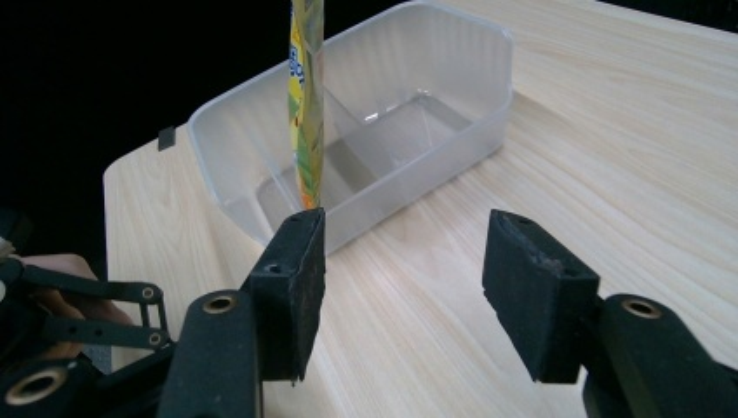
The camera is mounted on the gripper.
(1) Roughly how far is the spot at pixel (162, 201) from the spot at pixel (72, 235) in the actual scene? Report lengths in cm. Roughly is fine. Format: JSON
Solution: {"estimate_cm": 82}
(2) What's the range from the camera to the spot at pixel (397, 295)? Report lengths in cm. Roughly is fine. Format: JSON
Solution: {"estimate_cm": 26}
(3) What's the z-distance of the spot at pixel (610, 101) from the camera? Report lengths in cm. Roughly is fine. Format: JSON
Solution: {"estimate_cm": 33}
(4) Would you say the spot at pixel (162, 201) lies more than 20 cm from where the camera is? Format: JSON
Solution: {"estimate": true}
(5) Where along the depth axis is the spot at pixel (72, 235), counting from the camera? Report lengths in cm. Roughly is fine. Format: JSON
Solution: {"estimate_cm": 99}
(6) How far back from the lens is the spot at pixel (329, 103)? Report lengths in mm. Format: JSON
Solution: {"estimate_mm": 364}
